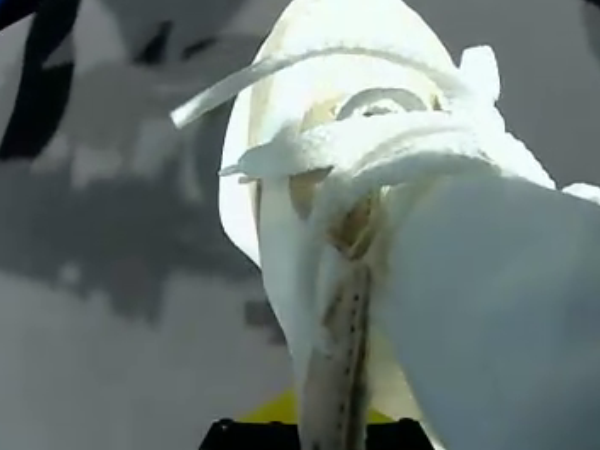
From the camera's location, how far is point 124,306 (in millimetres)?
242

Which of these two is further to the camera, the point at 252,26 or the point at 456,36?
the point at 252,26

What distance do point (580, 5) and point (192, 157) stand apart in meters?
0.375

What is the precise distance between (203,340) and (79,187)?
6.73 inches

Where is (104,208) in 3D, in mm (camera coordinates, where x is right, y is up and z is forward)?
(-156, 16, 257)

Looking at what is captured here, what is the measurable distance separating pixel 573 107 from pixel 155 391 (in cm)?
38.0

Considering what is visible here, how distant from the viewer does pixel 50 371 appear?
9.82 inches

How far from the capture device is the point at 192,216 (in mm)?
241

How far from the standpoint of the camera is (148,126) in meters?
0.260

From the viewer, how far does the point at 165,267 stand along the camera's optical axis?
24.0cm

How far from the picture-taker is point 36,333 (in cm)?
25.7

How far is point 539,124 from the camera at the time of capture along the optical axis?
0.209 metres

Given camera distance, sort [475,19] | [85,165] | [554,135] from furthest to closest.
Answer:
1. [85,165]
2. [475,19]
3. [554,135]

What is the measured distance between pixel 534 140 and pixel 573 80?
77 mm

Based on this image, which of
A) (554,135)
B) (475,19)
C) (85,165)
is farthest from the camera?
(85,165)

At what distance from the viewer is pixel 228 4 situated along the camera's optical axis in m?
0.268

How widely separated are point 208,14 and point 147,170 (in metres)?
0.147

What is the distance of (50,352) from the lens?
25.2cm

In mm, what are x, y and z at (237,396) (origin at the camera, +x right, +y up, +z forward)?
(-44, -113, 218)

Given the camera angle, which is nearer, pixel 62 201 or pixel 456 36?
pixel 456 36

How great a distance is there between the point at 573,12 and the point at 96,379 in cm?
52.5

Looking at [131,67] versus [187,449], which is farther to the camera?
[131,67]

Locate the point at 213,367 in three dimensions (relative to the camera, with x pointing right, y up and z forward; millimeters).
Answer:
(-60, -94, 224)
